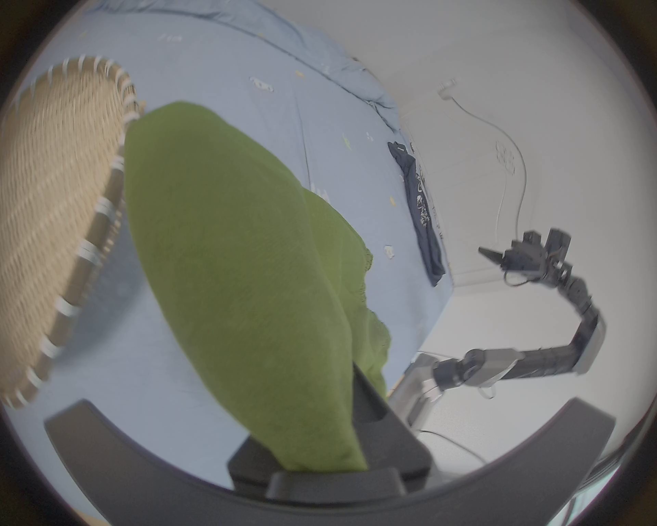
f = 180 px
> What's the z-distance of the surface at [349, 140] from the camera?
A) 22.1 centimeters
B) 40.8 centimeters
B) 40.8 centimeters
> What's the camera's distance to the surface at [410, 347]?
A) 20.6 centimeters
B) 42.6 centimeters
B) 42.6 centimeters
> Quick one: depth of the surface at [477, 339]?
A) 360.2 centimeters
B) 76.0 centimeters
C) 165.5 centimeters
B) 76.0 centimeters
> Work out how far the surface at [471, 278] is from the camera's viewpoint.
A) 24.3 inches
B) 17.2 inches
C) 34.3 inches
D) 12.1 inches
C) 34.3 inches
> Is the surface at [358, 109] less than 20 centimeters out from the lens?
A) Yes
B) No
B) No
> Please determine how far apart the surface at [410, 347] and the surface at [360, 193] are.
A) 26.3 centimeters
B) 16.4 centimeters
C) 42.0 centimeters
C) 42.0 centimeters
